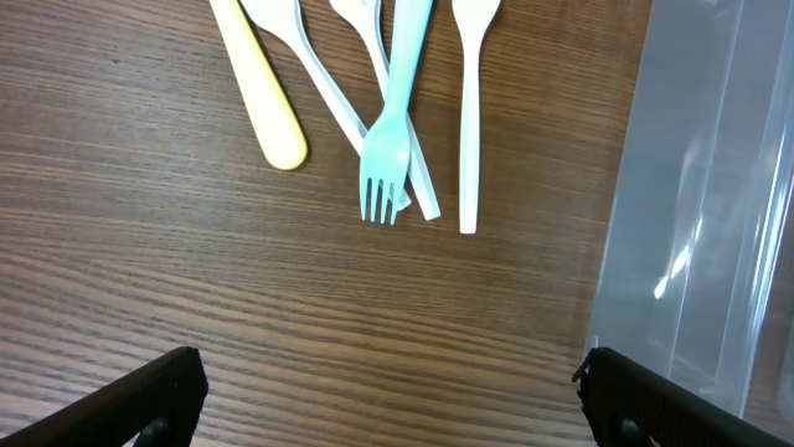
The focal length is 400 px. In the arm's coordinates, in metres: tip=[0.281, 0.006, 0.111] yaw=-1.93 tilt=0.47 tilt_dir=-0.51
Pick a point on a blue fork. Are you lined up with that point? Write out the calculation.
Blue fork: at (387, 142)
Where the gripper would land: (377, 287)
Error right in the picture ≈ 0.004 m
Error up in the picture ≈ 0.077 m
Picture right, in the arm's axes = (cos(yaw), sin(yaw)) = (cos(-1.93), sin(-1.93)) = (-0.352, -0.936)
Picture up, in the arm's axes = (-sin(yaw), cos(yaw)) = (0.936, -0.352)
Move = error right × picture right + error up × picture up = 0.004 × (-0.352, -0.936) + 0.077 × (0.936, -0.352) = (0.071, -0.031) m
Target = tip + move = (0.281, 0.006) + (0.071, -0.031) = (0.352, -0.025) m
Distance to move = √(0.071² + (-0.031)²) = 0.077 m
Lined up (within 0.02 m)? 0.077 ≥ 0.02, so no
